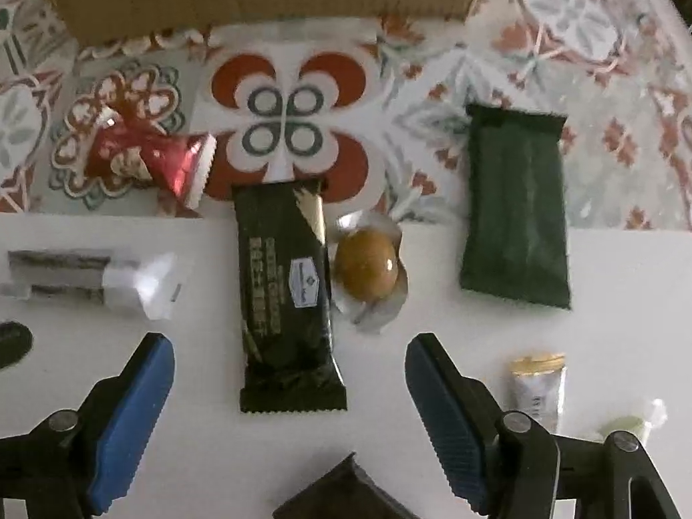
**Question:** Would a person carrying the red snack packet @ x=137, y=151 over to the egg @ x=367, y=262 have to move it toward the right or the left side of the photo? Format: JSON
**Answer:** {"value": "right"}

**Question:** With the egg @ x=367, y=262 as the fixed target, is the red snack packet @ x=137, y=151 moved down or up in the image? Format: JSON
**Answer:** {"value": "down"}

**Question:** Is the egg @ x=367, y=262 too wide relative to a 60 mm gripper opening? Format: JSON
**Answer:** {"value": false}

